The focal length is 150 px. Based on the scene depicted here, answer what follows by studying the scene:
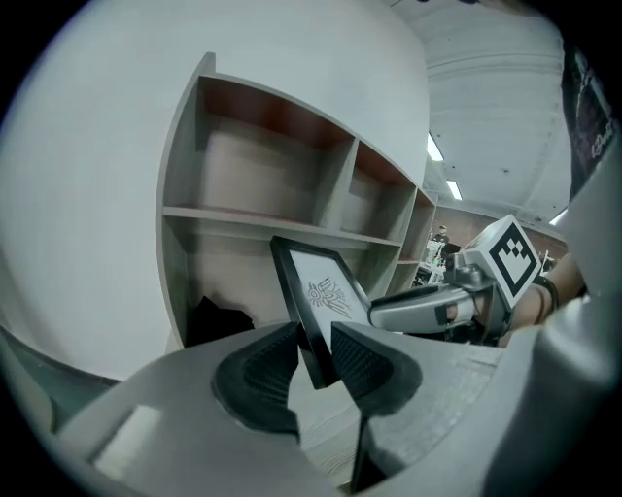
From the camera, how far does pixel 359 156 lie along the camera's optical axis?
1.112ft

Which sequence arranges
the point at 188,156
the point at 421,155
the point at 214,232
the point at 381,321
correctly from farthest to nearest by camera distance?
the point at 421,155
the point at 214,232
the point at 188,156
the point at 381,321

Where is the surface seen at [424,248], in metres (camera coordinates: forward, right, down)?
(0.590, 0.524, -0.006)

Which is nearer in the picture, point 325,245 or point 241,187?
point 241,187

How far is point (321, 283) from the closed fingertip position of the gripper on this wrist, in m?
0.04

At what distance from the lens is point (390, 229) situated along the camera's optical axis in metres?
0.50

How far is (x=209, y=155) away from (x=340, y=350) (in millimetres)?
389

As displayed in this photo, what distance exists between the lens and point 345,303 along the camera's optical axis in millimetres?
138

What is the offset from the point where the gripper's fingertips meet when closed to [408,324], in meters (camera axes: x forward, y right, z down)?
(0.007, 0.085, 0.019)

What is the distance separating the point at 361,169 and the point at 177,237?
51.8 centimetres

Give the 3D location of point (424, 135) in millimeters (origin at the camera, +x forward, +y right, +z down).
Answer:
(563, 617, -636)

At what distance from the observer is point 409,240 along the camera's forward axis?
25.37 inches

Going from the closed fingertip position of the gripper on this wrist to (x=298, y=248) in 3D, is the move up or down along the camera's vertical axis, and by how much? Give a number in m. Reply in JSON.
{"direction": "up", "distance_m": 0.056}

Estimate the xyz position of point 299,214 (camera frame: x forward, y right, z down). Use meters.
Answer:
(0.389, -0.034, -0.098)

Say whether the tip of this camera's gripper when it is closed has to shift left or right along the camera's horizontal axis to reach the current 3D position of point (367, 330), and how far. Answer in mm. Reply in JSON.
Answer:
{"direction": "right", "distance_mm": 27}

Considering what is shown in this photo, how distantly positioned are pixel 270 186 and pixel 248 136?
12.9 cm

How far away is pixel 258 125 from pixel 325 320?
1.305ft

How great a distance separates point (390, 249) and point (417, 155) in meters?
0.55

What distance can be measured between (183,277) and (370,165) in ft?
1.82

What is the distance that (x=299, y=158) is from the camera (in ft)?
1.11

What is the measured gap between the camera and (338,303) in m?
0.13

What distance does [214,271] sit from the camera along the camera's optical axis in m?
0.32

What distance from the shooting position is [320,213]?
1.170ft

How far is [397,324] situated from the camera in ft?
0.41

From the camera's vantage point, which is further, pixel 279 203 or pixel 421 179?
pixel 421 179

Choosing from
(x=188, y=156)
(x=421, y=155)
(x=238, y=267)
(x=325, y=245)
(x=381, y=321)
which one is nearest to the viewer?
(x=381, y=321)
